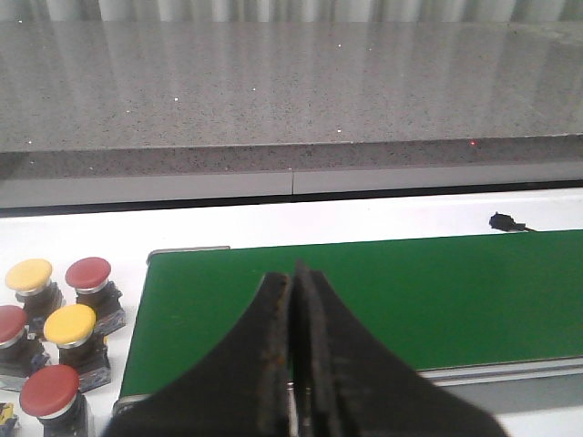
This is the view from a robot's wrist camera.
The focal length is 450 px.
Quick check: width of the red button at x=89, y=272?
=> 3.7 centimetres
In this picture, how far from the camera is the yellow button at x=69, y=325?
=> 36.0 centimetres
